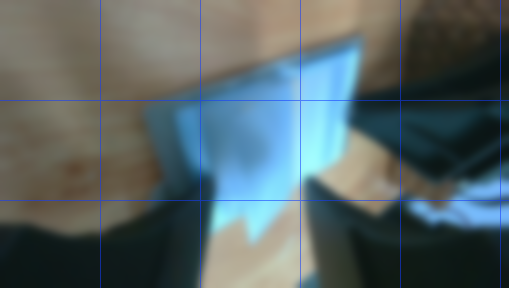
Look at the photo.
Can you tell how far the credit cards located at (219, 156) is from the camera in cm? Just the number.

14.9

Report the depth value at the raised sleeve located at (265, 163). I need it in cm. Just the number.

17.9

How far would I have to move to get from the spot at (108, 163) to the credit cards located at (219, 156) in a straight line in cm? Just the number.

5.7

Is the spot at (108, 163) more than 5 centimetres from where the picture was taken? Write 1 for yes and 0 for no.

1

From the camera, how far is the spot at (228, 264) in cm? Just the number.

21.5

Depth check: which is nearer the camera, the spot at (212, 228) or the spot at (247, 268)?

spot at (212, 228)

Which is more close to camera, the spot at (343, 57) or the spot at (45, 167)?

spot at (45, 167)

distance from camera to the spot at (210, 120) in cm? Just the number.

13.4

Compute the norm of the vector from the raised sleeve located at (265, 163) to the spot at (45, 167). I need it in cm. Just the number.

11.8

